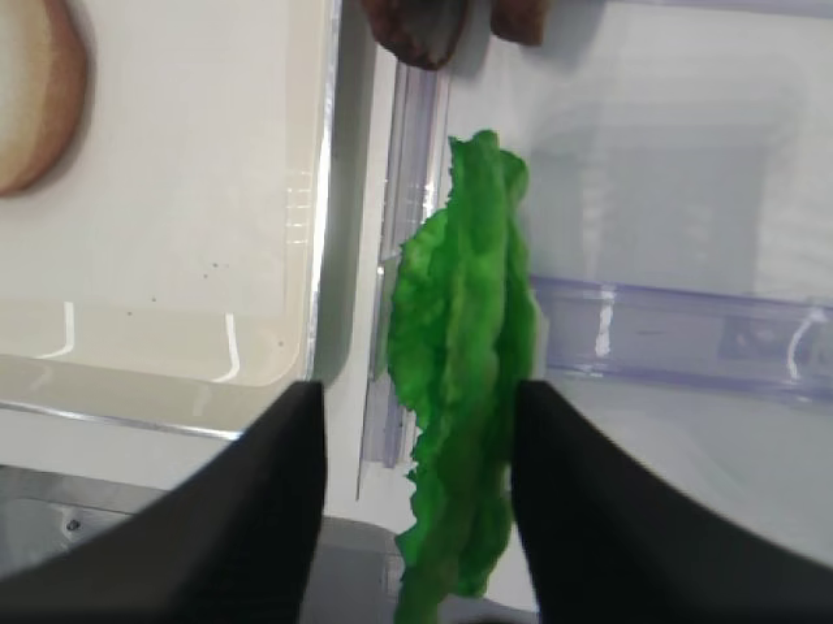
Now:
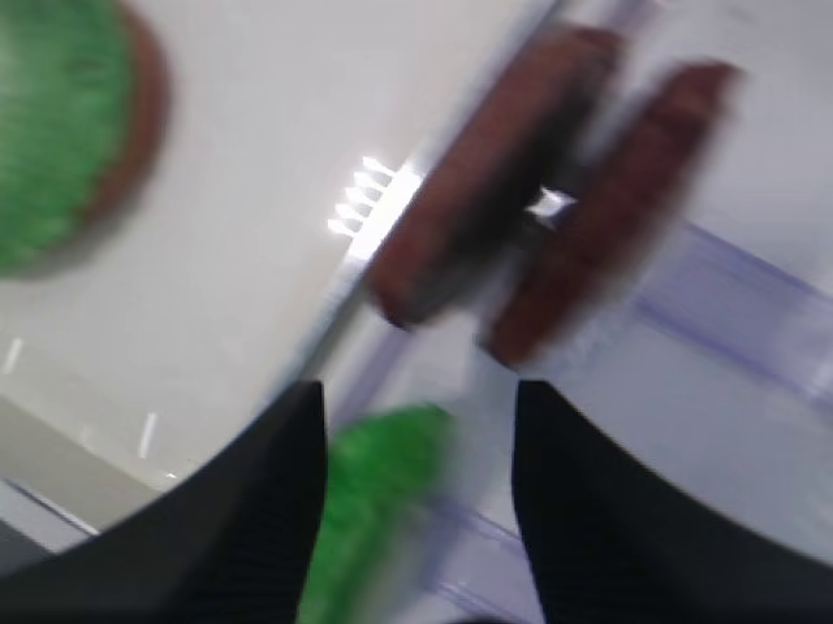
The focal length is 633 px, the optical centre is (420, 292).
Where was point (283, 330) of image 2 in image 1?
[298, 177]
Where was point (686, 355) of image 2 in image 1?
[698, 19]
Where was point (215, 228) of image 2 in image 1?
[191, 104]
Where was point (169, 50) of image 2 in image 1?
out of view
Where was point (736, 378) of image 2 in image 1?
[755, 20]
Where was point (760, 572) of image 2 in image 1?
on the gripper
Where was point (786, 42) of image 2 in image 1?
out of view
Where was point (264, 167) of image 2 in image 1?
[212, 20]
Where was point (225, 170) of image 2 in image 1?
[177, 41]
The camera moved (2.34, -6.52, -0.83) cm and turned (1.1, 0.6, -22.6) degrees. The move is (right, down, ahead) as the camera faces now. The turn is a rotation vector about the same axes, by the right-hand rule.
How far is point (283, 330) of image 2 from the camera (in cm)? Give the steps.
In image 1: (298, 177)
Lens distortion: small
Without the rotation = (298, 177) rotated by (-1.1, -0.6, 22.6) degrees = (343, 150)
Disparity in y = 150 - 330 = -180 px
Pixels from centre = 150 - 292 = -142 px
Depth = (focal length * move down - pixels from centre * move ahead) / disparity = (633 * (-6.52) - (-142) * (-0.83)) / (-180) = (-4127.16 - 117.86) / (-180) = -4245.02 / (-180) = 23.6 cm
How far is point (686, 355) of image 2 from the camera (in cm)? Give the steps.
In image 1: (698, 19)
Lens distortion: small
Without the rotation = (698, 19) rotated by (-1.1, -0.6, 22.6) degrees = (769, 159)
Disparity in y = 159 - 355 = -196 px
Pixels from centre = 159 - 292 = -133 px
Depth = (focal length * move down - pixels from centre * move ahead) / disparity = (633 * (-6.52) - (-133) * (-0.83)) / (-196) = (-4127.16 - 110.39) / (-196) = -4237.55 / (-196) = 21.6 cm
